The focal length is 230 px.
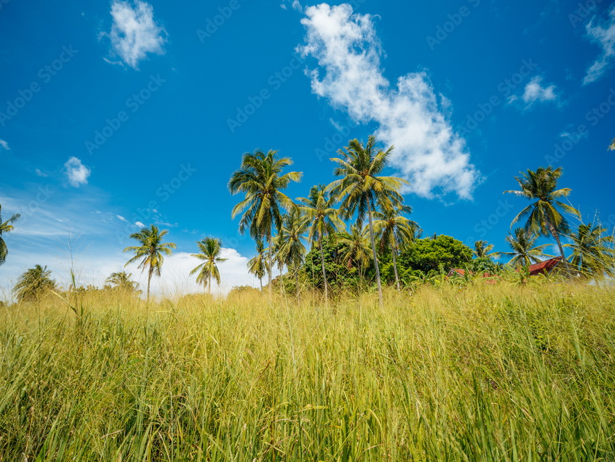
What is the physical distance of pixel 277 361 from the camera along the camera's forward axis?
1.99 metres

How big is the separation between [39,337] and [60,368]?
64 centimetres

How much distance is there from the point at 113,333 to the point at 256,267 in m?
32.3

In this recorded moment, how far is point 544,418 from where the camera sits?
4.76 ft

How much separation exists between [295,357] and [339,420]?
632mm

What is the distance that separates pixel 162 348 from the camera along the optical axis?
2.41 meters

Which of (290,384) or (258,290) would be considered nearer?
(290,384)

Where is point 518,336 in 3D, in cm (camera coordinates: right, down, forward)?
(236, 119, 264)

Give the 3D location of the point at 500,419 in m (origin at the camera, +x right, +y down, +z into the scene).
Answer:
(1.19, 1.16, 1.45)

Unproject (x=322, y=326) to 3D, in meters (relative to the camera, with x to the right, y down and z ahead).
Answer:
(0.19, 1.22, 3.00)

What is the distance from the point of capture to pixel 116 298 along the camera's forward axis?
380cm

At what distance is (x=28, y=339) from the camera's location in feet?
7.46

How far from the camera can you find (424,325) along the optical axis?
318cm

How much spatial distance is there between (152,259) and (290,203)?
69.8 feet

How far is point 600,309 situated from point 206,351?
183 inches

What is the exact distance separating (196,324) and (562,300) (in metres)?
5.21

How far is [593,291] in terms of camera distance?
356 cm

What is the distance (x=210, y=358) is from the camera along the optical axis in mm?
2135

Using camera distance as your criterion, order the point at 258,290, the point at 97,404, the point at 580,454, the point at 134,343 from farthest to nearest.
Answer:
1. the point at 258,290
2. the point at 134,343
3. the point at 97,404
4. the point at 580,454

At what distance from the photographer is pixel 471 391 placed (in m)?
1.76

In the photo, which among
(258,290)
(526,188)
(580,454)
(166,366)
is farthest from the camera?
(526,188)

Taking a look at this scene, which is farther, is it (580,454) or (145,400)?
(145,400)

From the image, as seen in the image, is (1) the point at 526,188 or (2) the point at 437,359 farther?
(1) the point at 526,188
